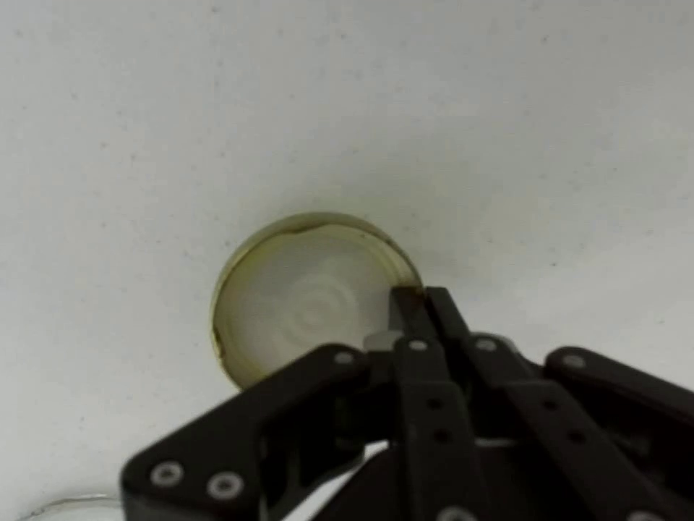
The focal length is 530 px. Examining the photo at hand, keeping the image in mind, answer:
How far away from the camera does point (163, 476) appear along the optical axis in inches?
3.26

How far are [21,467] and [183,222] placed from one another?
128 millimetres

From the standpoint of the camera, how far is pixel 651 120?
0.574ft

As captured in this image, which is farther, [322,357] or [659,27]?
[659,27]

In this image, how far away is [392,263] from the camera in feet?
0.530

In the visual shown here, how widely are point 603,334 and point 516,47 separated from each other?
0.404 ft

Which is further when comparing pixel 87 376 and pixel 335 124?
pixel 87 376

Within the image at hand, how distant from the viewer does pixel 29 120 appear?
0.482 feet

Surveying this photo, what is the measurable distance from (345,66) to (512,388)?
9.9cm

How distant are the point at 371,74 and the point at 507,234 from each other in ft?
0.243

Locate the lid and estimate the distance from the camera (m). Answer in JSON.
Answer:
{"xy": [293, 297], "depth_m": 0.160}

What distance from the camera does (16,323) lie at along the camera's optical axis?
17.6cm

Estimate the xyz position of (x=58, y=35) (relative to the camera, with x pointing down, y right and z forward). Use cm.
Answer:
(-5.9, -7.6, 13.8)

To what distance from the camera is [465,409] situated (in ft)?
0.318

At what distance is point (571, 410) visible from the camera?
0.321ft

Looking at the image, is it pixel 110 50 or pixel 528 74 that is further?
pixel 528 74

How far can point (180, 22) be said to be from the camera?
0.463ft

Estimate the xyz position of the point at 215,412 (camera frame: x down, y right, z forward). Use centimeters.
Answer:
(2.9, -2.5, 9.9)
